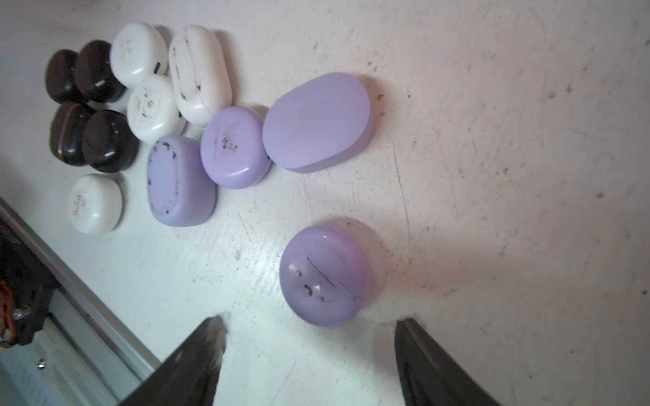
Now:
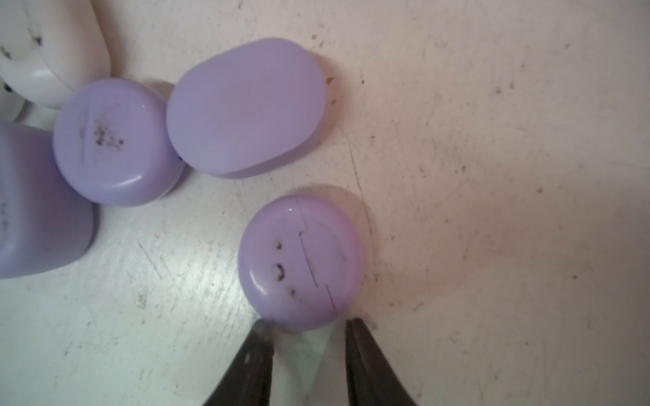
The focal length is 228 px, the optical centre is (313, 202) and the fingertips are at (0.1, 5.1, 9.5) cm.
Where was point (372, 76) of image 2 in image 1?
[418, 90]
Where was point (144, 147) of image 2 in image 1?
[247, 150]
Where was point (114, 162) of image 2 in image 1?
[231, 160]
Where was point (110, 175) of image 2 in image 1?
[228, 168]
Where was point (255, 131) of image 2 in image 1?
[317, 139]
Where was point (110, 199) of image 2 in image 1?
[226, 183]
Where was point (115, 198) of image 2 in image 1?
[229, 183]
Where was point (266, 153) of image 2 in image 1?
[324, 154]
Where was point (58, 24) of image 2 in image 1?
[208, 77]
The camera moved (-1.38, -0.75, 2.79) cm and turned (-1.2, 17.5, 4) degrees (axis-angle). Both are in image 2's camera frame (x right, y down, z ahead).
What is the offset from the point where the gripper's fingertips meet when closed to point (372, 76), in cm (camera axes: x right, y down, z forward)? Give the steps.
Match in image 1: (418, 90)
Lens distortion: small
Without the rotation = (418, 90) rotated by (1.2, -17.5, -4) degrees = (335, 89)
Shift in x = 335 - 372 = -37 px
Pixels from centre = 335 - 313 = 22 px
Depth = (focal length * move right - pixels from centre * move ahead) / shift = (228 * (-1.38) - 22 * 2.79) / (-37) = (-314.64 - 61.38) / (-37) = -376.02 / (-37) = 10.2 cm
Right of the camera: about 2.7 cm
Down from the camera: about -5.3 cm
Offset = (right, down, depth) - fingertips = (2.7, -5.3, 10.2) - (0.1, 5.1, 9.5) = (2.6, -10.4, 0.7) cm
Between the fingers? no
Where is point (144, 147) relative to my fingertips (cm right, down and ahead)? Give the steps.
Match in image 1: (247, 150)
Lens distortion: small, but non-square pixels can throw off triangulation
Depth by eye: about 8.5 cm
Right of the camera: about -6.4 cm
Down from the camera: about -1.9 cm
Offset = (right, down, depth) - fingertips = (-6.4, -1.9, 8.5) - (0.1, 5.1, 9.5) = (-6.5, -7.0, -1.0) cm
Between the fingers? no
